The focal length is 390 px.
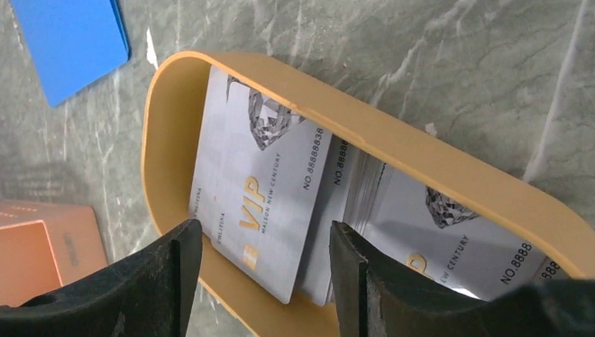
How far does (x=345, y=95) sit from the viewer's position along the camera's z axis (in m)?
0.149

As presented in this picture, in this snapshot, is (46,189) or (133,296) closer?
(133,296)

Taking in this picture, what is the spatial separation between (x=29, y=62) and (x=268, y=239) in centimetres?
34.9

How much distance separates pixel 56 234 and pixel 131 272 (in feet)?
0.943

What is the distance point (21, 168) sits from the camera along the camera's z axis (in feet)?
1.534

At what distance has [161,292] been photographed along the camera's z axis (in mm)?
105

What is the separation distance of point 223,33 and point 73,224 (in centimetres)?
24.2

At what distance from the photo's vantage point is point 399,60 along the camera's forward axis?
0.477 feet

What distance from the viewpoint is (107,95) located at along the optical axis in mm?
287

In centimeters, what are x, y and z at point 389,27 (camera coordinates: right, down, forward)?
(3.3, -5.1, 14.5)

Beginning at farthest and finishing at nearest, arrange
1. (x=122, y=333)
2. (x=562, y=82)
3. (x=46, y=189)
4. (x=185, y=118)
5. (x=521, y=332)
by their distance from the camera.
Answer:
(x=46, y=189) → (x=185, y=118) → (x=562, y=82) → (x=122, y=333) → (x=521, y=332)

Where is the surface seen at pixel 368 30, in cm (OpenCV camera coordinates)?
(2.6, -5.2, 15.0)

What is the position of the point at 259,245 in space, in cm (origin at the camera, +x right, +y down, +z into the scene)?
(-1.7, 3.4, 17.4)

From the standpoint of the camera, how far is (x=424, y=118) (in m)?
0.144

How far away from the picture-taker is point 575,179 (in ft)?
0.392

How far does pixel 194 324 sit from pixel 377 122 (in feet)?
0.729

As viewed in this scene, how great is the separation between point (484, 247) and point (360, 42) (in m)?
0.086

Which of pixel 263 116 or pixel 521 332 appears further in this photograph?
pixel 263 116

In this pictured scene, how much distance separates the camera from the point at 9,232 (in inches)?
13.61

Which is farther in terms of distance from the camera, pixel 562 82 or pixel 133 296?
pixel 562 82

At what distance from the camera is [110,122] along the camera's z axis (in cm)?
29.4

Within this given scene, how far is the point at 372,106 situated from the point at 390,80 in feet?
0.040

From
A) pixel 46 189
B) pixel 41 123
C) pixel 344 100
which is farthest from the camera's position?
pixel 46 189
